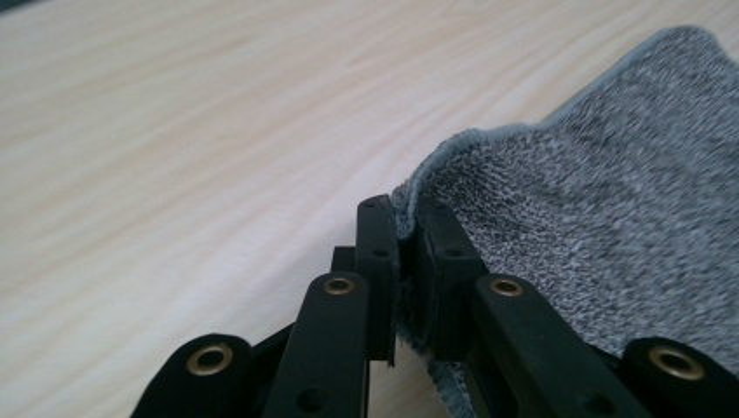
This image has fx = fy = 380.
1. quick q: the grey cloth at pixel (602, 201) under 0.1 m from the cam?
No
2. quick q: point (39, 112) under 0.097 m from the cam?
No
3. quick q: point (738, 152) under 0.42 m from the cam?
Yes
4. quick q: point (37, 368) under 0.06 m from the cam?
No
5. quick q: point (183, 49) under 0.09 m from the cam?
No
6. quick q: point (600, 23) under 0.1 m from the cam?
No
